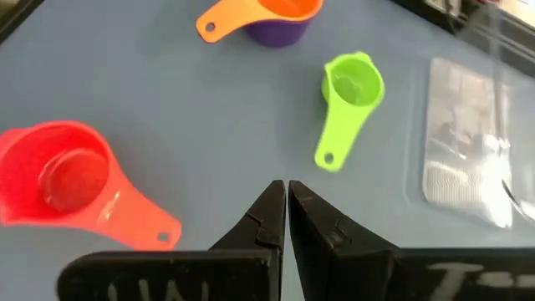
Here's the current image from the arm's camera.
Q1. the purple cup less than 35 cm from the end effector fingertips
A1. yes

